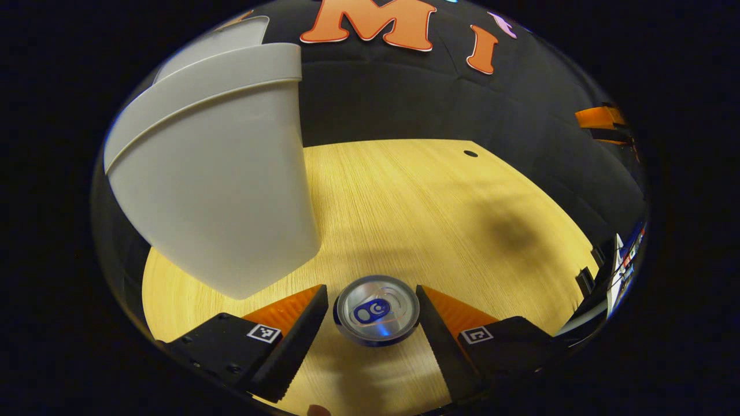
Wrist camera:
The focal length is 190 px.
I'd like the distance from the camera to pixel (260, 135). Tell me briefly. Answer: That's 12.3 cm.
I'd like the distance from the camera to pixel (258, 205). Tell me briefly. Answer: That's 16.1 cm.
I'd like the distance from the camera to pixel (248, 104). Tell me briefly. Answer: That's 9.6 cm.
